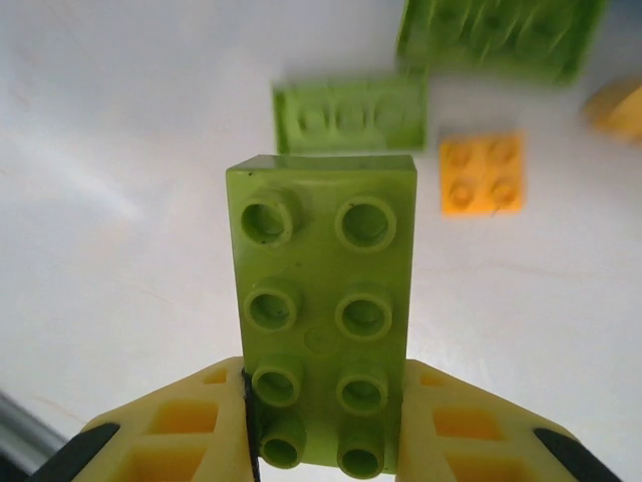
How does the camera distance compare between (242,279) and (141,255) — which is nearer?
(242,279)

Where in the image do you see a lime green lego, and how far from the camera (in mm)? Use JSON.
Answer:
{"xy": [321, 301], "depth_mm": 70}

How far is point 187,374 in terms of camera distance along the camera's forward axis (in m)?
0.226

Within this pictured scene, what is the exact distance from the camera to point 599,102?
14.7cm

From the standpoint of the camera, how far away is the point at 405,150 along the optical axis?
160 mm

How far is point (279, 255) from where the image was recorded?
68mm

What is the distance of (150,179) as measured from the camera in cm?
20.2

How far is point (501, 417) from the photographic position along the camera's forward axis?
0.065 meters

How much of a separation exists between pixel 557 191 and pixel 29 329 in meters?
0.304

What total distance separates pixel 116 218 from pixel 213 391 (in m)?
0.168

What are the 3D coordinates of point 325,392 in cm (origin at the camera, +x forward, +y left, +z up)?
(7.6, -0.1, -2.9)

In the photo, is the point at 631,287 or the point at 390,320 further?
the point at 631,287

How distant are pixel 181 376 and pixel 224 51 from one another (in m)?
0.175

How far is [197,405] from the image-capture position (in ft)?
0.232

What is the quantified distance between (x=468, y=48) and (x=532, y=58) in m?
0.022

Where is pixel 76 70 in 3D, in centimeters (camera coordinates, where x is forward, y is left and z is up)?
(19.8, 12.3, 8.6)

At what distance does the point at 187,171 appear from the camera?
0.644 feet

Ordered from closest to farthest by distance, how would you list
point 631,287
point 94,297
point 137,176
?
point 631,287 → point 137,176 → point 94,297
